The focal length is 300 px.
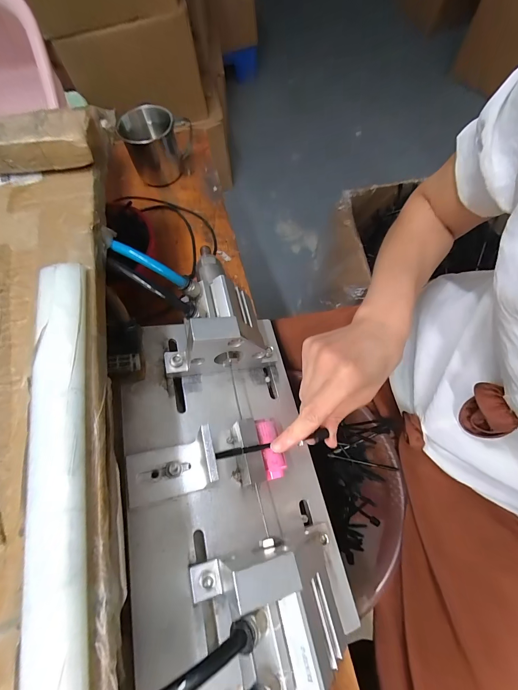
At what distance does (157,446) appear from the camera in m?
0.238

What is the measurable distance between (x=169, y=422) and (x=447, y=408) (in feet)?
0.984

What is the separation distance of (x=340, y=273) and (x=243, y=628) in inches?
27.97

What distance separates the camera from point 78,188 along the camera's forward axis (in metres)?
0.240

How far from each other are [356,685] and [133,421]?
269mm

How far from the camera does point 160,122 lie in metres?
0.433

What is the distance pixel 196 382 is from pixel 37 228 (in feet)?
0.559

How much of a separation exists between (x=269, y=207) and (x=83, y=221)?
59.59 inches

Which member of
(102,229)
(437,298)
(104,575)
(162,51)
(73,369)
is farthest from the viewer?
(162,51)

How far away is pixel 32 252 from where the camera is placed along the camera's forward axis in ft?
0.691

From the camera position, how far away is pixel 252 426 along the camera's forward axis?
239 millimetres

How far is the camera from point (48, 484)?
14.1 centimetres

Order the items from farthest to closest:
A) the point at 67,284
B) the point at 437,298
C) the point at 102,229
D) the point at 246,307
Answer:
the point at 437,298 → the point at 246,307 → the point at 102,229 → the point at 67,284

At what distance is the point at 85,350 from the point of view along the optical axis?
0.178 metres

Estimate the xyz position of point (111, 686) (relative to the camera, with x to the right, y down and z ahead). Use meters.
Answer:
(-0.063, 0.147, 0.121)

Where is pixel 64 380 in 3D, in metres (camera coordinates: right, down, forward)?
(-0.108, 0.020, 0.163)

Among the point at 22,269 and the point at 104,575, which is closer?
the point at 104,575

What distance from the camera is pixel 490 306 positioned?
1.077 feet

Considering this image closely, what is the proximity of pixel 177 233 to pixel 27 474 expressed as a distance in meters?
0.345

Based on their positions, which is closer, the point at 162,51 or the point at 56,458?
the point at 56,458

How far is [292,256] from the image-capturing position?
1.307m

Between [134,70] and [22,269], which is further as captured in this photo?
[134,70]

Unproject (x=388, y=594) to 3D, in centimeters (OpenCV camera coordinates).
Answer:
(16.2, 31.6, 36.6)
